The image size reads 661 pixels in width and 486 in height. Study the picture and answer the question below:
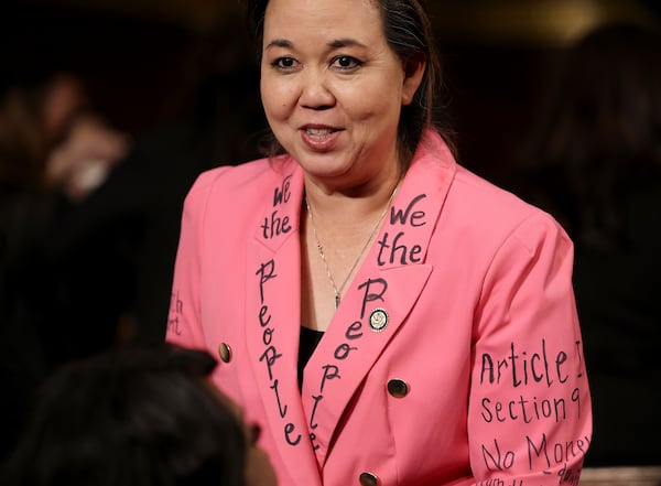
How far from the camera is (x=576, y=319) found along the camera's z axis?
4.13m

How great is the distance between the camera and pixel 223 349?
437 cm

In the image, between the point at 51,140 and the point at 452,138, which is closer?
the point at 452,138

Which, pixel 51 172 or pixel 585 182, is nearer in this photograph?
pixel 585 182

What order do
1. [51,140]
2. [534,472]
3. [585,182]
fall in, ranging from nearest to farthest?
[534,472]
[585,182]
[51,140]

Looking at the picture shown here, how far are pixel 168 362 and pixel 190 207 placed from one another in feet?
4.70

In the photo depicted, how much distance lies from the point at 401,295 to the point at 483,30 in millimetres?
8242

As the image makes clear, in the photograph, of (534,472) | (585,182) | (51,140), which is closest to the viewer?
(534,472)

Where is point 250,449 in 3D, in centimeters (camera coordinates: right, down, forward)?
(-12, 31, 365)

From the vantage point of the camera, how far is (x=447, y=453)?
13.6 feet

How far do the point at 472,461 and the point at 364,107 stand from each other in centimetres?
63

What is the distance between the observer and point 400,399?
13.4 feet

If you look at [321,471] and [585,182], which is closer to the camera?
[321,471]

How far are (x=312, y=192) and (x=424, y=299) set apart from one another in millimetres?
511

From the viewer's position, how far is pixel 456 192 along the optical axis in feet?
13.8

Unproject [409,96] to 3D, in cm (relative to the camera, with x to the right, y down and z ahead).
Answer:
(14, -26, 426)

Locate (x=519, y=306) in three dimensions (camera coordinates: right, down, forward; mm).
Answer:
(311, 105, 3977)

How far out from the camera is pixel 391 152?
14.4 ft

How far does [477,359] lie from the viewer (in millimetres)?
4090

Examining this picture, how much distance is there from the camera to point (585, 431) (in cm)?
416

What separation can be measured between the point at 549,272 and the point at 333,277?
556 millimetres

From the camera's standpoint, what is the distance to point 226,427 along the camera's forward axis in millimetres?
3129

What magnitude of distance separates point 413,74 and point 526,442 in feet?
2.26
